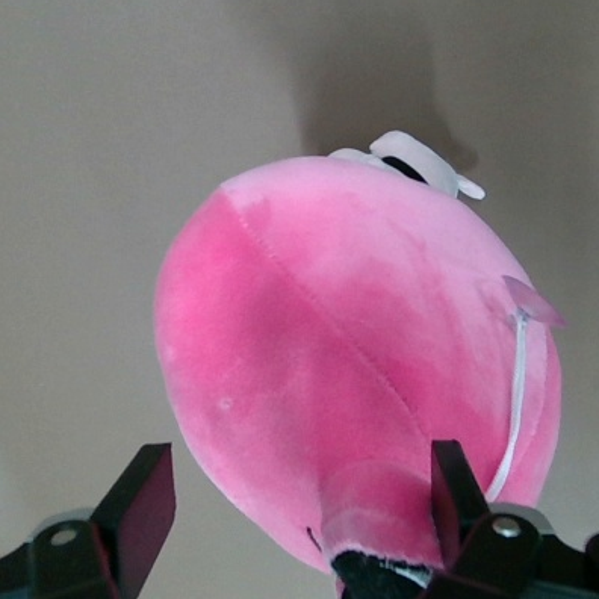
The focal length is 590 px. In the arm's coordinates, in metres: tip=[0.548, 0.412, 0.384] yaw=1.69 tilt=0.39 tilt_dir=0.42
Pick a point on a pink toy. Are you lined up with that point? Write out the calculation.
Pink toy: at (347, 322)
Going straight down, the gripper lands at: (300, 463)
Gap right in the picture ~ 0.016 m
Gap up in the picture ~ 0.027 m
Picture right, in the arm's axes = (cos(yaw), sin(yaw)) = (cos(1.69), sin(1.69)) = (-0.119, 0.993)
Picture up, in the arm's axes = (-sin(yaw), cos(yaw)) = (-0.993, -0.119)
Move = gap right * picture right + gap up * picture up = 0.016 * (-0.119, 0.993) + 0.027 * (-0.993, -0.119) = (-0.029, 0.013) m
New position = tip + move = (0.548, 0.412) + (-0.029, 0.013) = (0.519, 0.425) m
Distance to move = sqrt((-0.029)**2 + 0.013**2) = 0.032 m
Lined up (within 0.02 m)? 0.032 >= 0.02, so no
